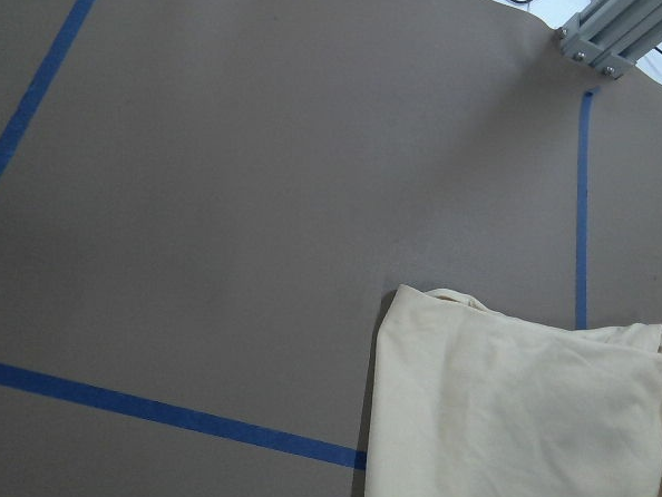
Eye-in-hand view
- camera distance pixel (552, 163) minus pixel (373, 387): 0.111 m
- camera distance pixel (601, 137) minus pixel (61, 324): 0.183 m
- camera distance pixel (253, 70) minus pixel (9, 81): 0.057 m
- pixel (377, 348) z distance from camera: 0.322 m
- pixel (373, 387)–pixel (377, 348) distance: 0.024 m
